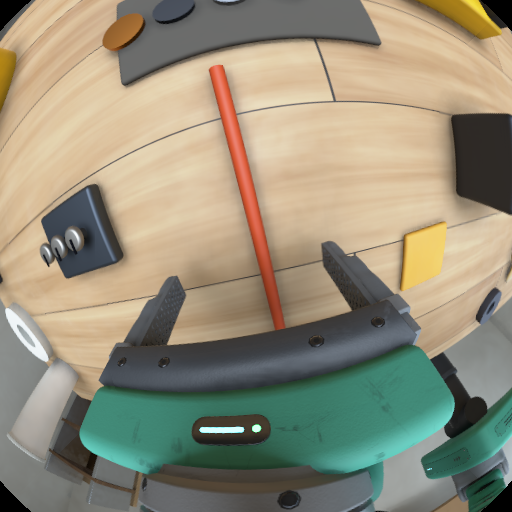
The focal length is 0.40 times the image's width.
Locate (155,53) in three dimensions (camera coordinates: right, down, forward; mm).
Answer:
(-82, -166, 94)

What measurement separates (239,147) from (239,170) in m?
0.02

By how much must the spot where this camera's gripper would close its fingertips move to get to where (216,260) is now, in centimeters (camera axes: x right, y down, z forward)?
(-3.1, -0.7, 3.1)

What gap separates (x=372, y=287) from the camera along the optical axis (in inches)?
3.38

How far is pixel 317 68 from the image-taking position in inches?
4.47

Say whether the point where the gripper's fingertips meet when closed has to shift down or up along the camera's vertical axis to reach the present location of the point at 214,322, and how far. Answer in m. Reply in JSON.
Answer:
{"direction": "down", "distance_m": 0.062}

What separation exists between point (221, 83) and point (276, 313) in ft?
0.68

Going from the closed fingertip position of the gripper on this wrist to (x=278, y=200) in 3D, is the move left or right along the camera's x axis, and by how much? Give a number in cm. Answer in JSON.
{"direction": "right", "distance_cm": 2.3}

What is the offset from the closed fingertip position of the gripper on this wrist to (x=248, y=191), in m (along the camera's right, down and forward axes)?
(-0.001, -0.059, -0.005)

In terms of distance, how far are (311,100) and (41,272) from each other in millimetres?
392

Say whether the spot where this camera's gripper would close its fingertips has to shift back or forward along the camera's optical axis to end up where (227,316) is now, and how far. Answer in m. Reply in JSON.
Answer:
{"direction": "forward", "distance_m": 0.059}

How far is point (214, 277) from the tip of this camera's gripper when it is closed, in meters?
0.05

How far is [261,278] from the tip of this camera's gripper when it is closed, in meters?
0.04

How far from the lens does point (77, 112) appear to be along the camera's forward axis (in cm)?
11.1

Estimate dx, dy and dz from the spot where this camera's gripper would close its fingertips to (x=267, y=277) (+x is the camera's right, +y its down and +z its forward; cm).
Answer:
(1.5, 0.8, 2.6)

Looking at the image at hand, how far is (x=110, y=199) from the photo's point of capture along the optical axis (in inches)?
6.03

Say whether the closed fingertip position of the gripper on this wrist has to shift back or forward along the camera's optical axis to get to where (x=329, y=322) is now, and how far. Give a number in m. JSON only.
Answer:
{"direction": "back", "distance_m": 0.092}

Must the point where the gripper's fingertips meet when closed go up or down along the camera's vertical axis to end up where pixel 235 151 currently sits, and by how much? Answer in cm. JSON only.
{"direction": "up", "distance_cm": 8.7}

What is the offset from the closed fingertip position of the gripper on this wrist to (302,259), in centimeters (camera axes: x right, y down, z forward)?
(4.8, -0.8, 3.3)

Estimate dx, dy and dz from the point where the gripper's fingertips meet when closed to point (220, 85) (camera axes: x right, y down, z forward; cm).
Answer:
(-2.1, -13.5, -4.1)
